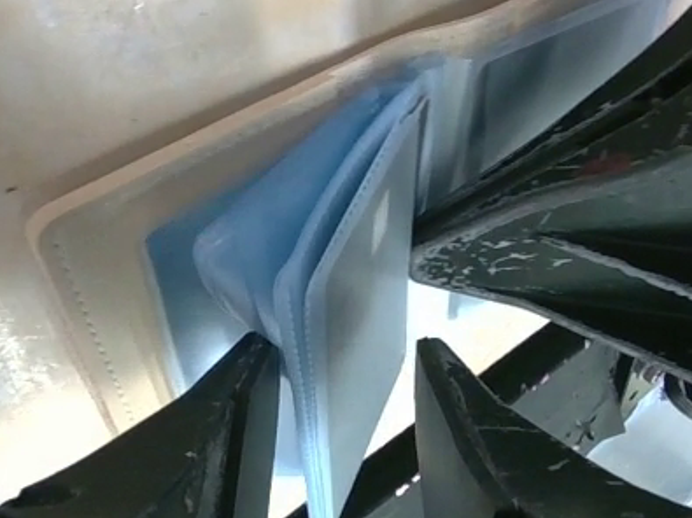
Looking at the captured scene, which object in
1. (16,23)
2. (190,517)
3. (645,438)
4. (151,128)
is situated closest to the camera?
(190,517)

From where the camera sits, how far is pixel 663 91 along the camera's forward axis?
0.133 meters

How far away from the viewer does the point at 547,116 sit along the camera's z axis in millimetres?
185

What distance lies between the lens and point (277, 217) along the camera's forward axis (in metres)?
0.134

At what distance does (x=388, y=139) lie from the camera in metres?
0.141

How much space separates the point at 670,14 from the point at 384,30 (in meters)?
0.103

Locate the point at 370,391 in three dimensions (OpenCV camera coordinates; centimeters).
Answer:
(0.5, 3.0, 17.1)

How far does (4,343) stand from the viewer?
0.422 feet

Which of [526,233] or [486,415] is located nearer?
[486,415]

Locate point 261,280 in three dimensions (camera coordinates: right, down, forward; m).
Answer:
(-0.015, 0.004, 0.131)

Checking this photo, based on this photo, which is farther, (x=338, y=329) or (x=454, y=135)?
(x=454, y=135)

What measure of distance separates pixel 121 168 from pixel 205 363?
5.7 cm

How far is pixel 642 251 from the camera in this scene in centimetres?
14.4

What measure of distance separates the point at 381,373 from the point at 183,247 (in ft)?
0.192

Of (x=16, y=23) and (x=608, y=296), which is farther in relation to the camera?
(x=608, y=296)

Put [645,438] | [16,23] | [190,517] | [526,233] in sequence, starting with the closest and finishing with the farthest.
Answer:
[190,517] < [16,23] < [526,233] < [645,438]

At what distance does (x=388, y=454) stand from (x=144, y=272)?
16.1 cm

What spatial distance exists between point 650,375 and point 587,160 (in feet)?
0.863

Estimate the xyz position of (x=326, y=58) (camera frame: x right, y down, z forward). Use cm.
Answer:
(-0.3, -3.6, 13.7)

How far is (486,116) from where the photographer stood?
169mm

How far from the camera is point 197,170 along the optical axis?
13.3 centimetres

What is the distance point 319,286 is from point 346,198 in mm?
17

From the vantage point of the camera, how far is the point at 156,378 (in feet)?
0.521
